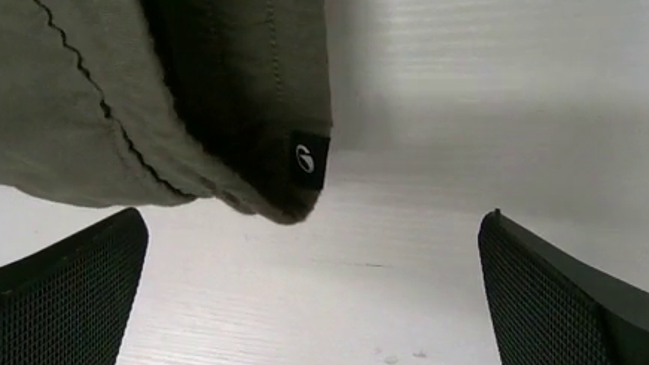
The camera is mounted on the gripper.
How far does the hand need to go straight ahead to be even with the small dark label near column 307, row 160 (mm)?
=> Roughly 41 millimetres
